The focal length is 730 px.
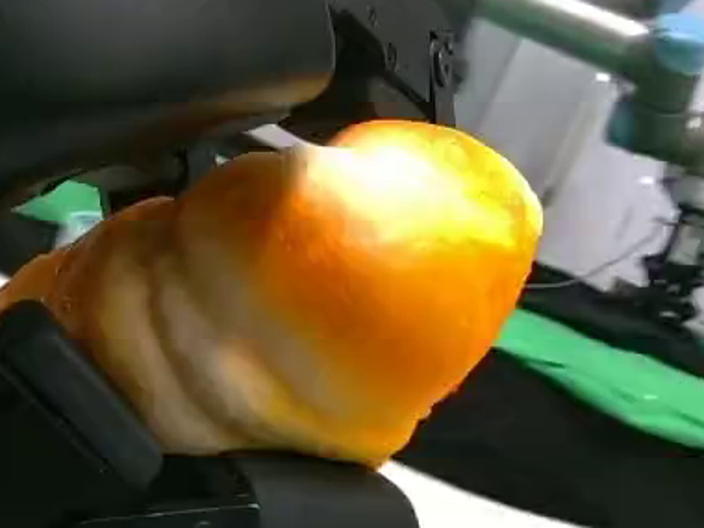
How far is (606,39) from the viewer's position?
0.92 m

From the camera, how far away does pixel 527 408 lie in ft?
1.75

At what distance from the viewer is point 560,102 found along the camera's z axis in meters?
1.60

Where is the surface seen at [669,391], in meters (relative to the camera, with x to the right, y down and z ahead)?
(0.273, 0.111, 0.625)

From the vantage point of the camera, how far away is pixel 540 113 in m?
1.58

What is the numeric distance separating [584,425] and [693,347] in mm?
423

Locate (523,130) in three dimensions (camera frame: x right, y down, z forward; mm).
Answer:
(364, -285, 1569)

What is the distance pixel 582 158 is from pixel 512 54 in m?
0.36

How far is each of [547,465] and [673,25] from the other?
581mm

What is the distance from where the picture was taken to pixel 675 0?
1.21m

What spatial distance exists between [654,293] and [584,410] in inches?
19.11

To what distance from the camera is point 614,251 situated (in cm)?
166.9

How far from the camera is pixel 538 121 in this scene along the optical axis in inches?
62.36

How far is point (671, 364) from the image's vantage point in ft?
2.67
